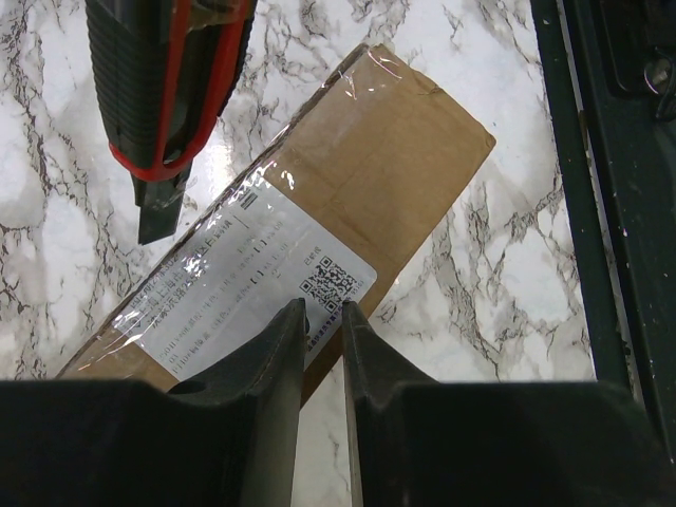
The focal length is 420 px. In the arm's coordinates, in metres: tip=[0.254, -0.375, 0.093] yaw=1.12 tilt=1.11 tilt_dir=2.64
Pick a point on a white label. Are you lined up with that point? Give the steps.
White label: at (254, 286)
Going straight down, the gripper lands at: (322, 311)
Offset right in the picture ≈ -0.025 m
Offset up in the picture ≈ 0.009 m
Picture right, in the arm's axes = (cos(yaw), sin(yaw)) = (cos(1.12), sin(1.12)) = (0.436, 0.900)
Picture up, in the arm's axes = (-sin(yaw), cos(yaw)) = (-0.900, 0.436)
Move = offset right · picture right + offset up · picture up = -0.025 · (0.436, 0.900) + 0.009 · (-0.900, 0.436) = (-0.019, -0.019) m
Target = tip + move = (0.254, -0.375) + (-0.019, -0.019) = (0.235, -0.394) m
Distance to move = √((-0.019)² + (-0.019)²) = 0.027 m
Lined up (within 0.02 m)? 0.027 ≥ 0.02, so no
